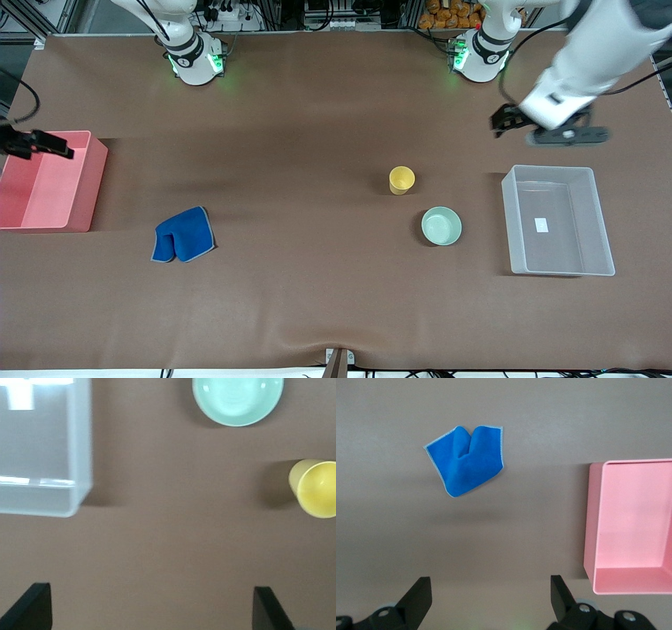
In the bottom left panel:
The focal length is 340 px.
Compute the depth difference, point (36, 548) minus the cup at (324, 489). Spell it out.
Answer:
ten centimetres
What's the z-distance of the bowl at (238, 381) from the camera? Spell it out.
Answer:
forty-nine centimetres
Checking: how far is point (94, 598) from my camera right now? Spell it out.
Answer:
sixty centimetres
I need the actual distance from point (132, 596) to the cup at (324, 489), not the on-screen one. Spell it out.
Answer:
thirty-five centimetres
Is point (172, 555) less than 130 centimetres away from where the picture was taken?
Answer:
yes
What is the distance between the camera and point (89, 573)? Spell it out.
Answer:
fifty-nine centimetres
